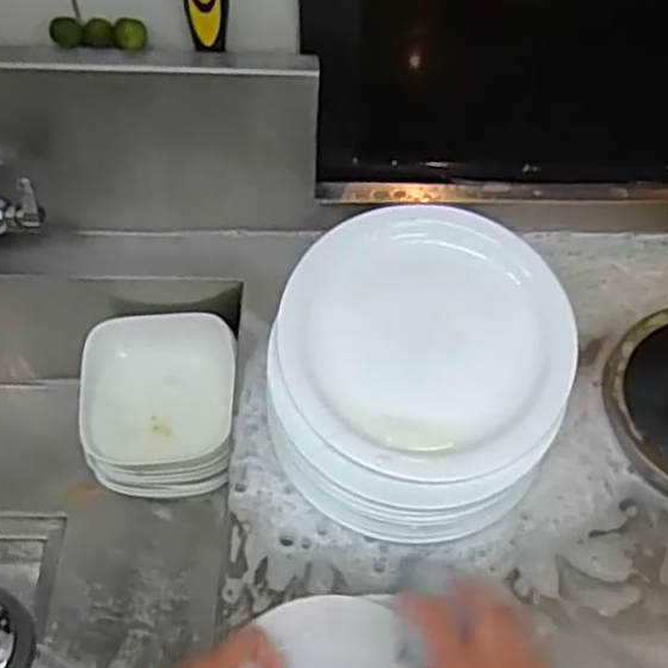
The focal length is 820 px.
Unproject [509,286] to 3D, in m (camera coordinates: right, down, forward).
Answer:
(0.137, -0.037, 0.639)

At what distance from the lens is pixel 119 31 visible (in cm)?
66.6

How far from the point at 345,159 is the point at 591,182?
25.1 cm

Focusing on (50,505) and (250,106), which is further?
(50,505)

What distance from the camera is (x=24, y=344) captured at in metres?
0.881

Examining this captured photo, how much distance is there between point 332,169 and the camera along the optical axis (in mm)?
774

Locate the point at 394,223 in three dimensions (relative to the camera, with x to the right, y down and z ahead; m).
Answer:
(0.050, -0.090, 0.665)

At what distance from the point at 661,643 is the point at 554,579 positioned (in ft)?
0.282

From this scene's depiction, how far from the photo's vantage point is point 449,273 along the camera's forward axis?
0.638 metres

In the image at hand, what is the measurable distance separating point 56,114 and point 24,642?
476 mm

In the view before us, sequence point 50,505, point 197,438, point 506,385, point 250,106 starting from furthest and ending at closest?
point 50,505
point 197,438
point 250,106
point 506,385

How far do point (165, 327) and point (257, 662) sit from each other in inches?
14.87

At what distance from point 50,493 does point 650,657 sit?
0.627 metres

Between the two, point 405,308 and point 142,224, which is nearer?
point 405,308

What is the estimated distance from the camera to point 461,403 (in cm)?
61.6

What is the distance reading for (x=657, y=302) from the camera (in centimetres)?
78.6

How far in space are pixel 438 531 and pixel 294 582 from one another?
11.7 cm

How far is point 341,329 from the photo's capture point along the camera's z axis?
640 mm

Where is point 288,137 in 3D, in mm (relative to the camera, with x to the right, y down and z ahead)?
(-41, -176, 736)

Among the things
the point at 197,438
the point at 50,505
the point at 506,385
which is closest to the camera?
the point at 506,385

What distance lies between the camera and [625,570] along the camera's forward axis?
63.6 cm

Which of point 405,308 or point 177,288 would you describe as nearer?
point 405,308

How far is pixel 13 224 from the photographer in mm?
749
